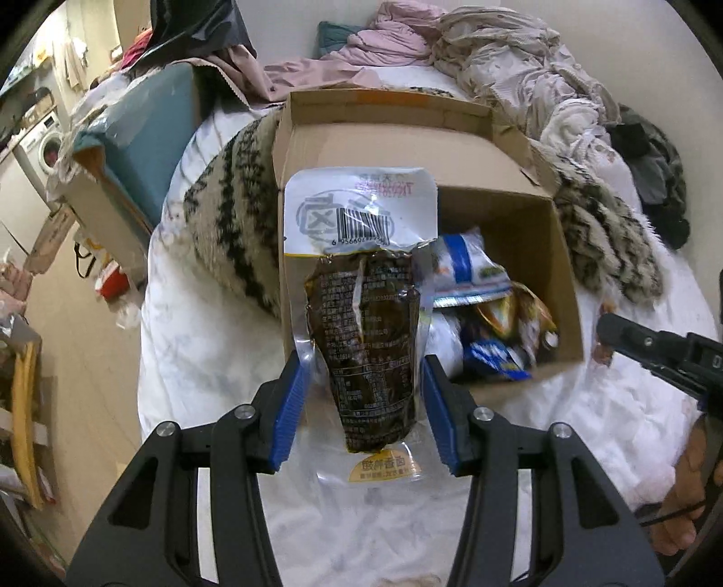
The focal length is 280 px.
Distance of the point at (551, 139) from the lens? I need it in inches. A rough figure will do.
Approx. 17 in.

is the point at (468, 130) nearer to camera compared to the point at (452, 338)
No.

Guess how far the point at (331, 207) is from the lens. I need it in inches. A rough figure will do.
Approx. 4 in.

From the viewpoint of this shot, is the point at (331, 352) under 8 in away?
Yes.

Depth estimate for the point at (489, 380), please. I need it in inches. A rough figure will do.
Approx. 9 in.

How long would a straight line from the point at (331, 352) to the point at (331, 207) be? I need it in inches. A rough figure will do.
Approx. 2 in.

